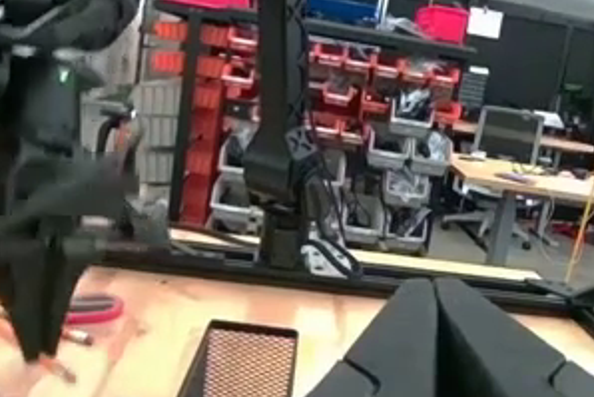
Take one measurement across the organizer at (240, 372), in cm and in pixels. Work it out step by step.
Real size ≈ 5.7 cm
Edge pixels: (191, 364), (292, 376)
Size in the image = √((292 - 191)² + (376 - 364)²) = 102 px
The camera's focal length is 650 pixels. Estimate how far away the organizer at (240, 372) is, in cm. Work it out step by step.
Distance = focal length × real size / size in the image = 650 × 5.7 / 102 = 36.3 cm
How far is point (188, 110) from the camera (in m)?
2.432
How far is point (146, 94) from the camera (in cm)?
253.9
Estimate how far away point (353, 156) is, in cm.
232.7
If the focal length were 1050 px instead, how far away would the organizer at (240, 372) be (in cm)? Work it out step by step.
Distance = focal length × real size / size in the image = 1050 × 5.7 / 102 = 58.7 cm
